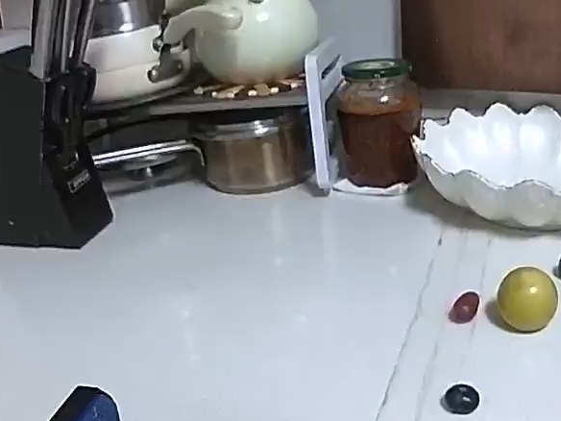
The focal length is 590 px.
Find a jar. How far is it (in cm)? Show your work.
Pixel: (378, 100)
Edges: (375, 60), (385, 186)
Apparent size = √((385 − 375)² + (186 − 60)²) = 126 px
Physical size ≈ 14.9 cm
Distance = focal length × physical size ÷ apparent size = 590 × 14.9 ÷ 126 = 69.8 cm
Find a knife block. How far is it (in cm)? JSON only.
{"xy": [36, 179], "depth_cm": 58.5}
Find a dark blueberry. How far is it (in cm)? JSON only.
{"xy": [457, 400], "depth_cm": 36.2}
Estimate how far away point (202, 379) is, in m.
0.412
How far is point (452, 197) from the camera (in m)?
0.592
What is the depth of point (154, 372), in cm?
42.1
